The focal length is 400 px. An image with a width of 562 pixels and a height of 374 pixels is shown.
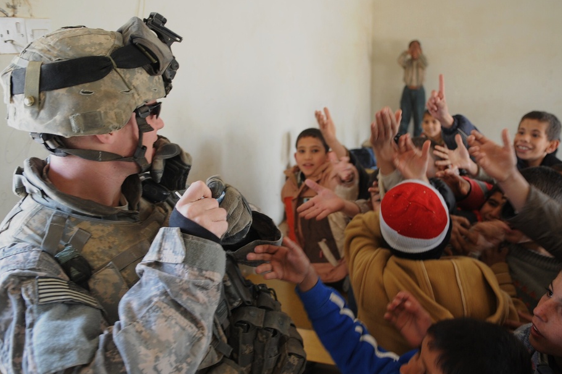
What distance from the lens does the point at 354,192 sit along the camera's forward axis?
238 centimetres

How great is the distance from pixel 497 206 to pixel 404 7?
522 centimetres

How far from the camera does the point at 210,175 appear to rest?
80.5 inches

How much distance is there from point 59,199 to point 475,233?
1.49 m

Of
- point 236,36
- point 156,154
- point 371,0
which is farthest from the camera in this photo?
point 371,0

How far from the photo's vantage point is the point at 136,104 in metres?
0.96

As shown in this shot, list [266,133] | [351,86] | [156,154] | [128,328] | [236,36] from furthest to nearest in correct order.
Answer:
[351,86], [266,133], [236,36], [156,154], [128,328]

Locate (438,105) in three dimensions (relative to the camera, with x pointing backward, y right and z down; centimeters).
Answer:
(-240, 95, -49)

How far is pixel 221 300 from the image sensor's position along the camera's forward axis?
111cm

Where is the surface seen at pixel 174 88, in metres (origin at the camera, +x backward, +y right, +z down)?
(-1.73, -0.46, -0.42)

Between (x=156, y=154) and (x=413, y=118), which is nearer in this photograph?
(x=156, y=154)

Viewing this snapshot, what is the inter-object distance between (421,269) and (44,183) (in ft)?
3.48

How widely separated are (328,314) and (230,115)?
133 centimetres

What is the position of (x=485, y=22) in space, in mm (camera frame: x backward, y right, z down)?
(-5782, 2986, -2397)

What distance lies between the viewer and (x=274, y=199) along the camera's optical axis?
2.84 meters

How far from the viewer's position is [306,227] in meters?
2.38

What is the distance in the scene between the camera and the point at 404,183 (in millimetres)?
1344

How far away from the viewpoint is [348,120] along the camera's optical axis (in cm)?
493

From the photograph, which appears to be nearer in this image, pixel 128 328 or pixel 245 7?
pixel 128 328

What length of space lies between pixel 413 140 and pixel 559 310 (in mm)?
1948

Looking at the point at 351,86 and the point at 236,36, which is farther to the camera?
the point at 351,86

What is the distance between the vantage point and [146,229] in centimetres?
103

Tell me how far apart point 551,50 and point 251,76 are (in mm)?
5255
